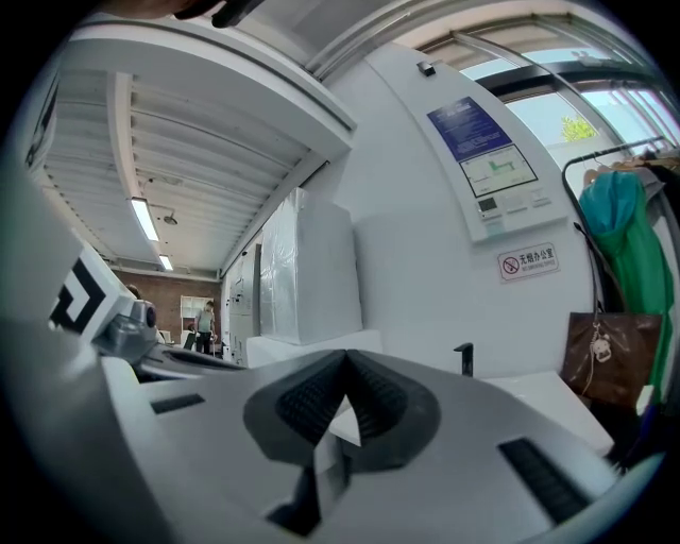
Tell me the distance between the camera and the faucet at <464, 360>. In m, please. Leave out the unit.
0.425
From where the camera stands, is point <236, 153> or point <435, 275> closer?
point <435, 275>
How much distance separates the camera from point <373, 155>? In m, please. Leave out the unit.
0.958
